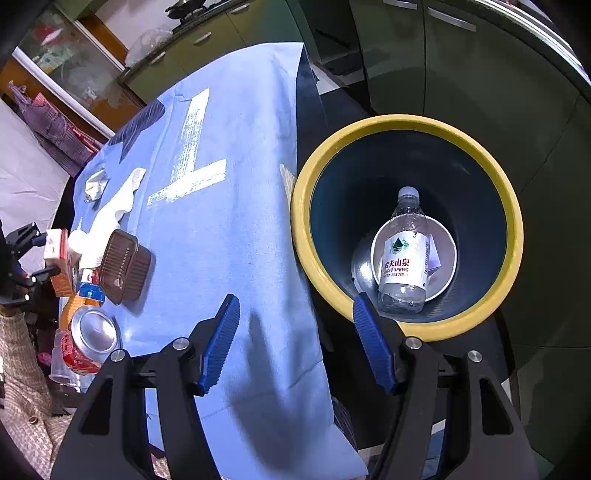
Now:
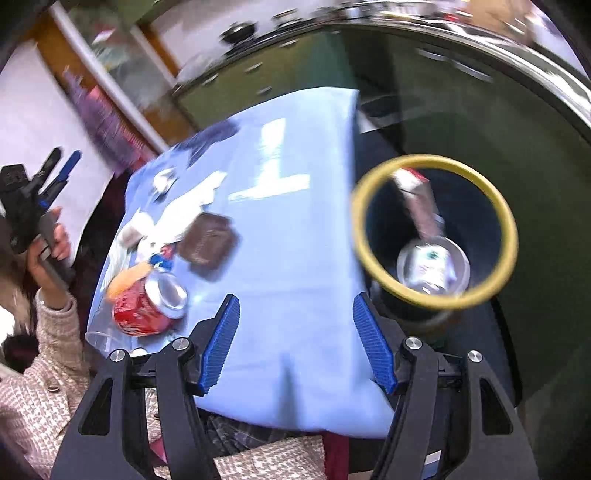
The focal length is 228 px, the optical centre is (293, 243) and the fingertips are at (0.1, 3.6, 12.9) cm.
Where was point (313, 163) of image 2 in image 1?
[237, 141]
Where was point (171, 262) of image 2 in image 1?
[101, 291]
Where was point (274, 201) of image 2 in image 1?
[190, 202]
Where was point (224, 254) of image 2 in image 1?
[141, 280]
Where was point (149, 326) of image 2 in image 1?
[91, 369]
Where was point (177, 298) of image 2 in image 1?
[104, 340]
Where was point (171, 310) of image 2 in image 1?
[100, 355]
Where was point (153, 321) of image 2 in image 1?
[89, 366]
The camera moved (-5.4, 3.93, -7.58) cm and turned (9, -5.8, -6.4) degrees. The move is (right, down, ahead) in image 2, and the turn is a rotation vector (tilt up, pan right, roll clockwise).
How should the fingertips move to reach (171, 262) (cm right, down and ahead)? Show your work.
Same point in image 1: (101, 291)
Lens distortion: too large to triangulate
Depth by eye ≈ 31.5 cm
Right of the camera ≈ -18.7 cm
Down from the camera ≈ 2.9 cm
From the fingertips = (right, down, depth) - fingertips = (-18.7, 2.9, 31.5) - (0.1, 3.6, 12.9) = (-18.8, -0.7, 18.6) cm
Is that point where the fingertips would close? no
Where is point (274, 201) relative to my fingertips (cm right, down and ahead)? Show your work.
Same point in image 1: (190, 202)
Lens distortion: too large to triangulate
Depth by eye ≈ 29.8 cm
Right of the camera ≈ -2.4 cm
Down from the camera ≈ -5.7 cm
From the fingertips = (right, down, depth) - fingertips = (-2.4, -5.7, 29.8) - (0.1, 3.6, 12.9) = (-2.5, -9.3, 16.9) cm
Is that point where the fingertips would close? no
